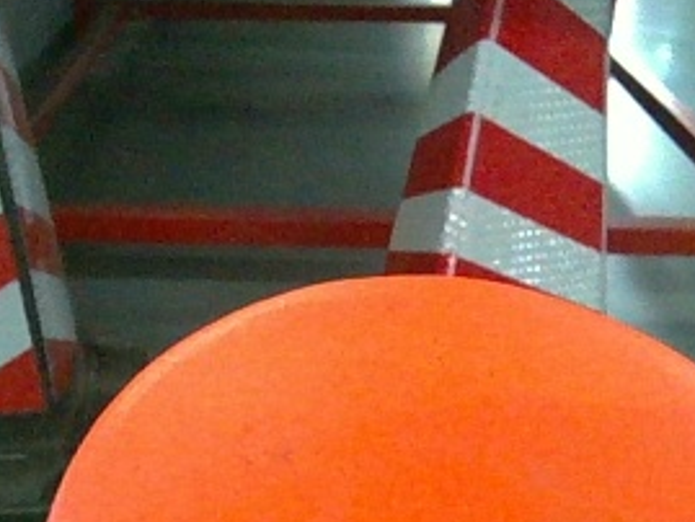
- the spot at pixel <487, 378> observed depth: 7 cm
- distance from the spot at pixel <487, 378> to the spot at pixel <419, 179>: 101 cm
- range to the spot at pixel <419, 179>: 108 cm
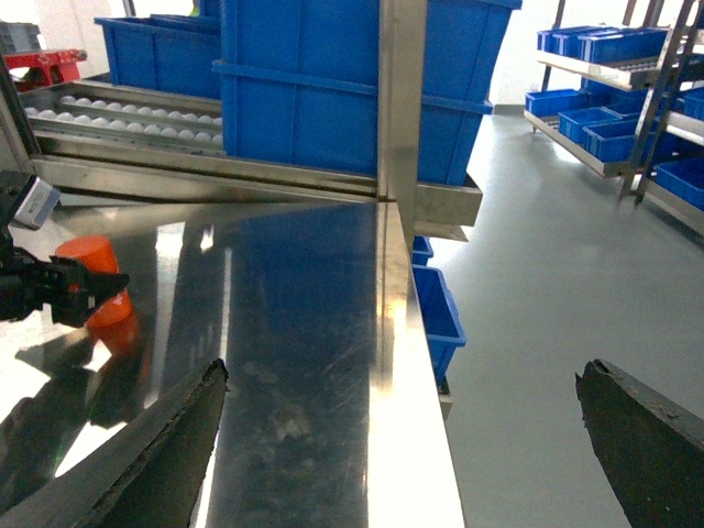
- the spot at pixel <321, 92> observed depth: 75 cm
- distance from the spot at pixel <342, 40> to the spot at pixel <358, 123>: 13 cm
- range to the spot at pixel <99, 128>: 92 cm
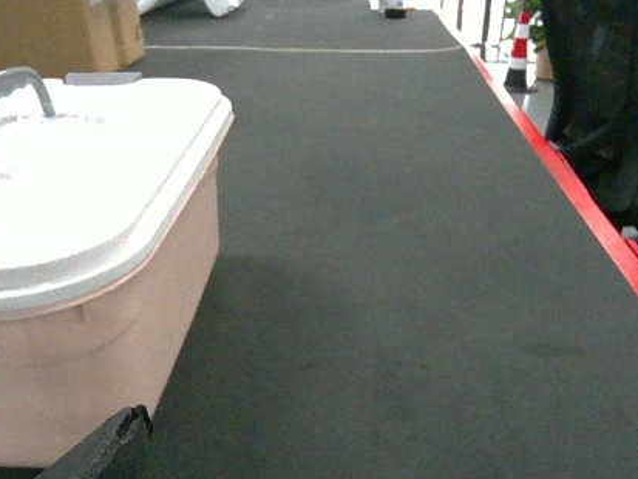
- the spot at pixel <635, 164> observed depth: 160 cm
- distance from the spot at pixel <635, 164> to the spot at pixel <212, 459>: 155 cm
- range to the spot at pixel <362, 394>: 43 cm
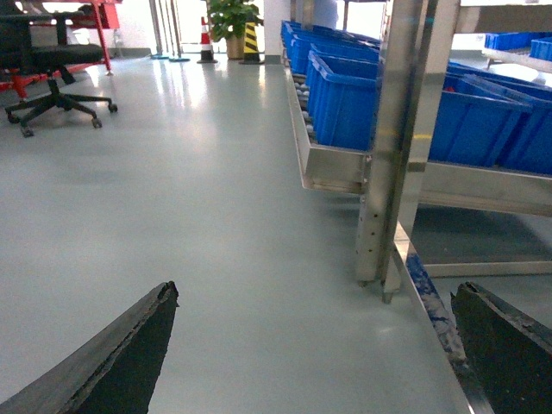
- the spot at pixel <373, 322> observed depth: 82 cm
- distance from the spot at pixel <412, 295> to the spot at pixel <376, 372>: 20 cm
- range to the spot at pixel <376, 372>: 71 cm
